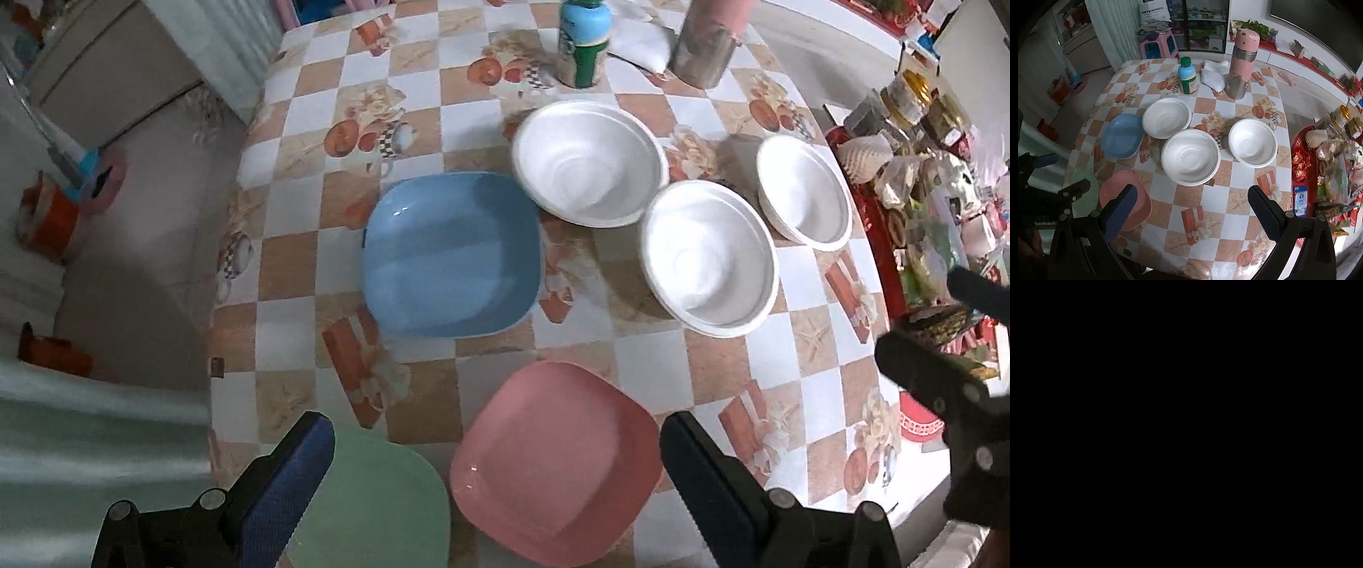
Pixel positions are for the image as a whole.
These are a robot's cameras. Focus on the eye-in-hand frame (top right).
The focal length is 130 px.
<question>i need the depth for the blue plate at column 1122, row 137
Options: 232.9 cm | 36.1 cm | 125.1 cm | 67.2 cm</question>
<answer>36.1 cm</answer>
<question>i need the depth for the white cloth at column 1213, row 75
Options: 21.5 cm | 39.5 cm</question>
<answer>39.5 cm</answer>
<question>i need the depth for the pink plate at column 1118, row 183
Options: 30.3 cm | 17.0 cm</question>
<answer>30.3 cm</answer>
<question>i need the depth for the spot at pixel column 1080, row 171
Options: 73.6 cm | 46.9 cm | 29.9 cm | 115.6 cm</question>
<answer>29.9 cm</answer>
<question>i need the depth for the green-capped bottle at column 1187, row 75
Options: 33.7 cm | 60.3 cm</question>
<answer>33.7 cm</answer>
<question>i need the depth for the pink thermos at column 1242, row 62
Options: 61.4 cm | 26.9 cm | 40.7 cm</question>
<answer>26.9 cm</answer>
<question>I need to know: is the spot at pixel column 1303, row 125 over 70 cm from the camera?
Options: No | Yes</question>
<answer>Yes</answer>
